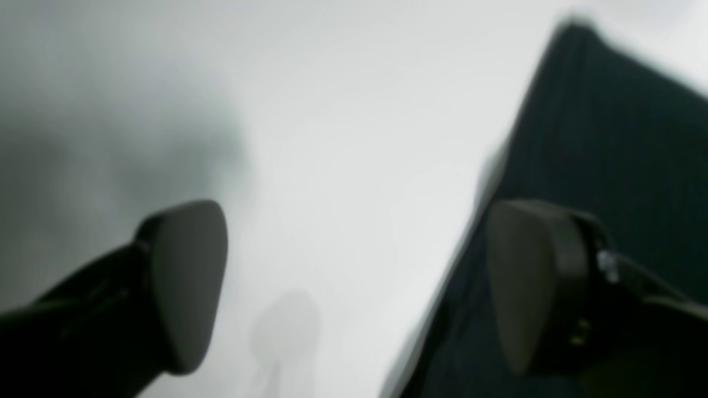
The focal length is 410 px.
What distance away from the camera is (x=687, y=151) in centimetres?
26.0

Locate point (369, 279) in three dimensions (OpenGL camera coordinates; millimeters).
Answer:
(9, -46, -225)

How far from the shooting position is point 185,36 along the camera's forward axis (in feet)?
0.827

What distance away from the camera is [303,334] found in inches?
8.45

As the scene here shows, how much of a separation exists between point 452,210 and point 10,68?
0.268m

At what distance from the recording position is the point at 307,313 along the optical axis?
218mm

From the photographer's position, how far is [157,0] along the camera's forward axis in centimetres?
25.7

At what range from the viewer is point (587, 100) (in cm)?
26.5

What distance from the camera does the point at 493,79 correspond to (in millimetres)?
264

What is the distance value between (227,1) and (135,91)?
0.077m

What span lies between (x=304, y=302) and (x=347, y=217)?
5.3 cm

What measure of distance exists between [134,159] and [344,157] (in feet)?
0.387

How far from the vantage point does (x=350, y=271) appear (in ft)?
0.740

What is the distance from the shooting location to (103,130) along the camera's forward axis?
0.237m

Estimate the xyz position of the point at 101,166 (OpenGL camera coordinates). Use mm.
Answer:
(-141, 18, -232)

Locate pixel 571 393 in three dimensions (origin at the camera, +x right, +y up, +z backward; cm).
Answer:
(11.8, -10.5, -20.9)

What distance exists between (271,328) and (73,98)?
0.570 ft

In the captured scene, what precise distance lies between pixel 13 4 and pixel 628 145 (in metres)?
0.386
